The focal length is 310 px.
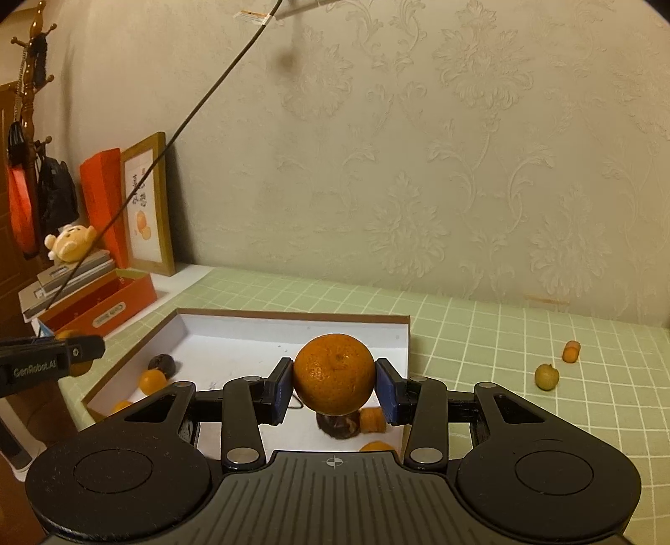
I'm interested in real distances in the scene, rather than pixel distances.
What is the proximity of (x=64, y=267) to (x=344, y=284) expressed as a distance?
33.56 inches

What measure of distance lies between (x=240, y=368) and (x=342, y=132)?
1.201 ft

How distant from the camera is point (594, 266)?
0.336 metres

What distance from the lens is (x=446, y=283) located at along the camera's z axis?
0.468 m

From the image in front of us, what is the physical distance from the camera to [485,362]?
1.038 ft

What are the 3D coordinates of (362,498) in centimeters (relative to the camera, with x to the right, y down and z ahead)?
(0.5, 3.7, 4.6)

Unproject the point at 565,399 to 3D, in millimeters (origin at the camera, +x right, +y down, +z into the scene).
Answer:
(236, 112, 240)

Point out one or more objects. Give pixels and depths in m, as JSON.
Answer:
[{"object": "dark shrivelled fruit", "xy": [338, 426], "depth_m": 0.246}, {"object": "mandarin", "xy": [334, 373], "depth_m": 0.122}, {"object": "white shallow box", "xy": [293, 331], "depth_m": 0.381}]

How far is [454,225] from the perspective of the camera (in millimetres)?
424

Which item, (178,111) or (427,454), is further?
(178,111)

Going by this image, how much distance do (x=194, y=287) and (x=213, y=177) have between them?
23.3 cm

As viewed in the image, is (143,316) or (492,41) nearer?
(492,41)

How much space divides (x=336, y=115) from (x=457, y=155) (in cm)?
19.3

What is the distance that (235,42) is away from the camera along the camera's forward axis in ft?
1.419

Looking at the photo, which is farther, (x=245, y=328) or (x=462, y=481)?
(x=245, y=328)

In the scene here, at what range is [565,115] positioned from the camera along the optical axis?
27.5cm

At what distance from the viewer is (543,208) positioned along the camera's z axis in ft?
1.143

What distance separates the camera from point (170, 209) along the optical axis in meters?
0.710
